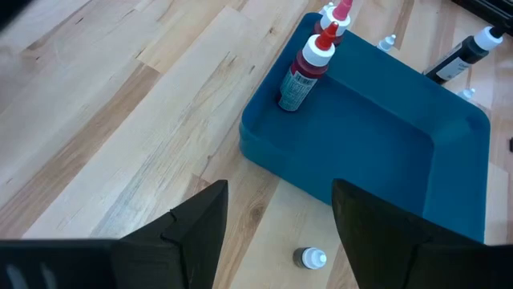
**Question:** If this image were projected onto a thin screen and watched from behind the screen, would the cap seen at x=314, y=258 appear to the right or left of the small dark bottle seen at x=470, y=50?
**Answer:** right

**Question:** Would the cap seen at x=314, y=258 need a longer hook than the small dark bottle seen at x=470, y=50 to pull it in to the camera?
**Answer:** no

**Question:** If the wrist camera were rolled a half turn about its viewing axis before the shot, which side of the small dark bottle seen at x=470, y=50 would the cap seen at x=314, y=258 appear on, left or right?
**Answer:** right

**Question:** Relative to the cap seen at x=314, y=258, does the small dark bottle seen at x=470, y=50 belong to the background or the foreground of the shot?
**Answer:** the background

